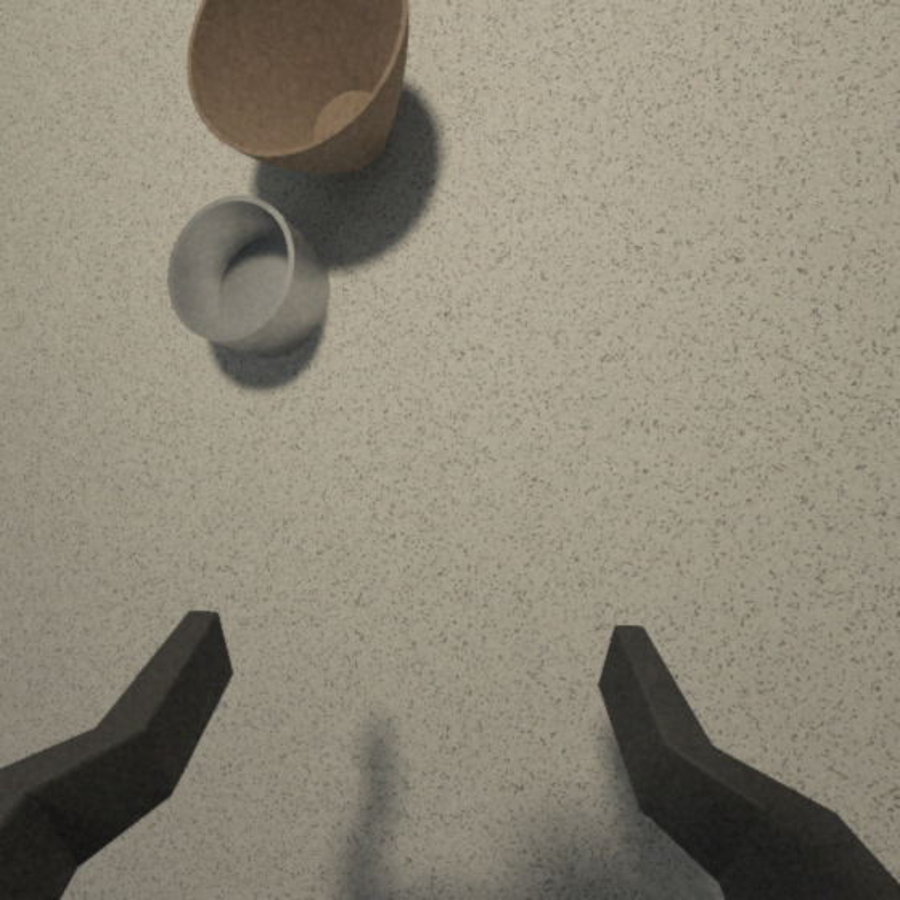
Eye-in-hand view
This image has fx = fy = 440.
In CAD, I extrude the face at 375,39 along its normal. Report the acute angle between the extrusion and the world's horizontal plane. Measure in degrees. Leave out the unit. 32
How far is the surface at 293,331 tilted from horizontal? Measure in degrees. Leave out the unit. 88
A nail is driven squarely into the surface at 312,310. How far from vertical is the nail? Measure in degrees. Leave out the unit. 88
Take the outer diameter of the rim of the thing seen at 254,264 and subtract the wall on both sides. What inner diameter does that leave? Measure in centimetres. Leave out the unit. 6.3
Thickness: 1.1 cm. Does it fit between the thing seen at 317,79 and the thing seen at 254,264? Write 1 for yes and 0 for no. 1
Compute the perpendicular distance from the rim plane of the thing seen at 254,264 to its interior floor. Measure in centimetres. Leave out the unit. 2.8
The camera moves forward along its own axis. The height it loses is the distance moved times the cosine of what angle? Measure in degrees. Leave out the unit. 14
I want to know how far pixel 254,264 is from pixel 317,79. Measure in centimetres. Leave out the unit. 9.6
